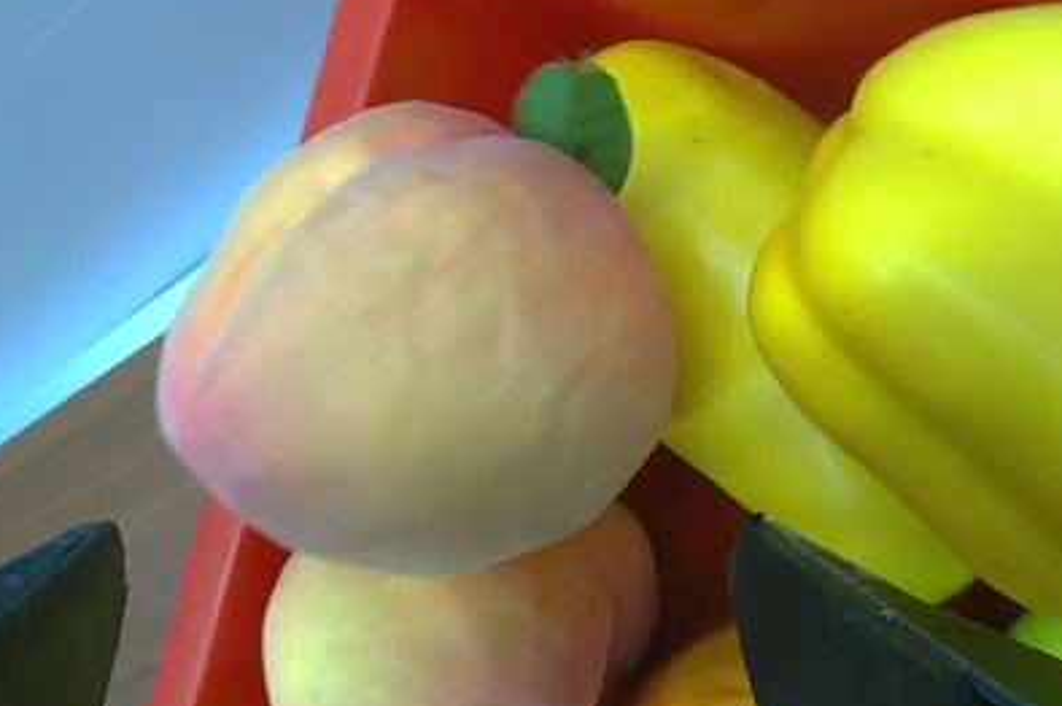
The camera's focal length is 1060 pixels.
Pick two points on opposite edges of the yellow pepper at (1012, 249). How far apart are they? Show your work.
True size ≈ 7.8 cm
Edges: (1012, 9), (1012, 596)
Size in the image = 596 - 9 = 587 px
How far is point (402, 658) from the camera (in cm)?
18.3
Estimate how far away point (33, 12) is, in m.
0.220
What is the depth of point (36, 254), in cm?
30.9
